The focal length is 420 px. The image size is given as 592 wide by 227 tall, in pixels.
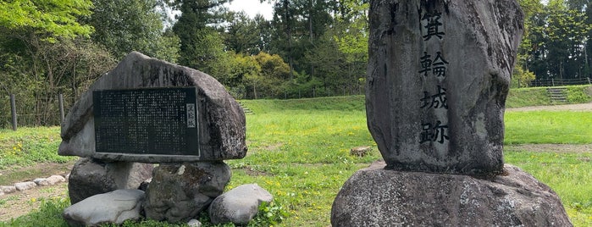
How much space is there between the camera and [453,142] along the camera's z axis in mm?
4391

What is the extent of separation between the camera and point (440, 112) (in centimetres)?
445

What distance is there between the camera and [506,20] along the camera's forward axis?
4.50 m

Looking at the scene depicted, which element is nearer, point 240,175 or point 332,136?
point 240,175

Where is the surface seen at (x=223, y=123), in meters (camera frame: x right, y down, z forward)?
(-1.02, 0.14, 5.95)

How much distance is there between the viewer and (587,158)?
32.1ft

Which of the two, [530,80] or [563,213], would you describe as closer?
[563,213]

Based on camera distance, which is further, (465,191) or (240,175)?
(240,175)

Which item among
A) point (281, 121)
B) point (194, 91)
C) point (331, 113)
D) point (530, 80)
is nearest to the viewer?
point (194, 91)

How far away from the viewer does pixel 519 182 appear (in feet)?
13.8

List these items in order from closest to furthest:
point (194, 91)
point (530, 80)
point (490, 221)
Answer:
point (490, 221), point (194, 91), point (530, 80)

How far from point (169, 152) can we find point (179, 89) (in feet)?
3.18

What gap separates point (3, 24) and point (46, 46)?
4.83 metres

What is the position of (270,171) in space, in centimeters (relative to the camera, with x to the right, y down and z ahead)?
(-58, 134, 976)

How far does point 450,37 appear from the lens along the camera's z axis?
14.2 ft

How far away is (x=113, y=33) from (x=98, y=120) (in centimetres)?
1788

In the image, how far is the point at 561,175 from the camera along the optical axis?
804 cm

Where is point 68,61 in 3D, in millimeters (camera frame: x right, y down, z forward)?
(-9763, -2232, 18172)

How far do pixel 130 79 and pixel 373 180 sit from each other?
4.13m

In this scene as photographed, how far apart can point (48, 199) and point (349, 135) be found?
1037 centimetres

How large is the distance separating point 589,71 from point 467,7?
2326 inches

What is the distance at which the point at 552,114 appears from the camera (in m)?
22.1

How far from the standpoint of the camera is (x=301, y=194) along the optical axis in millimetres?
7355
